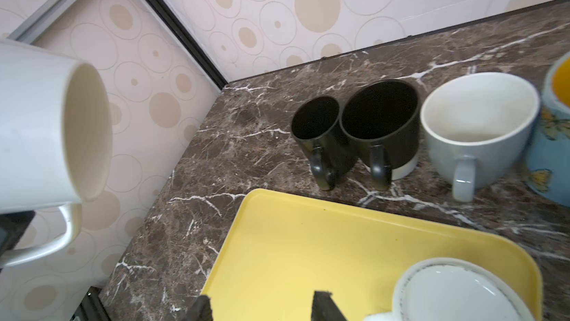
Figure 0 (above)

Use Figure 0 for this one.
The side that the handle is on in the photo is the right.
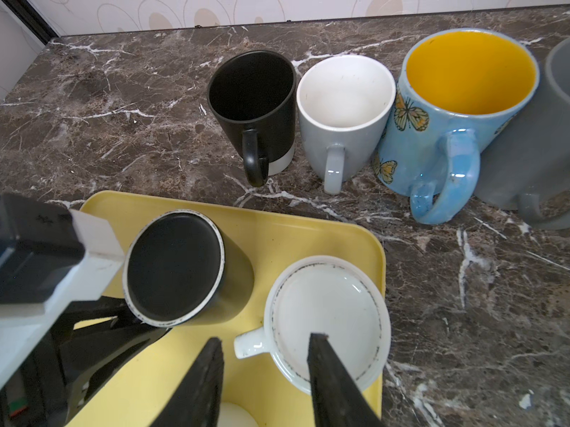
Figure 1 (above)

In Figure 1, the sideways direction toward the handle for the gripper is right.
